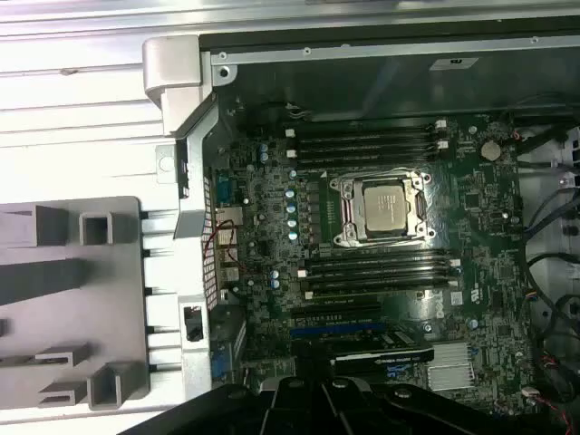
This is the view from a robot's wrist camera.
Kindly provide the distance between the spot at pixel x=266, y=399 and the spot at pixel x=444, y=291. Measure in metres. 0.294 metres
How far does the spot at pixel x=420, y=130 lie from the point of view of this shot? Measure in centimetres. 36.0 centimetres
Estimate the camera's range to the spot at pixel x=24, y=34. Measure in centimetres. 37.7 centimetres
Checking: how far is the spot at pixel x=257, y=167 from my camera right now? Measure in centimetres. 35.9 centimetres
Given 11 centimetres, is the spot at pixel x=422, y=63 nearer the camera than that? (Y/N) N
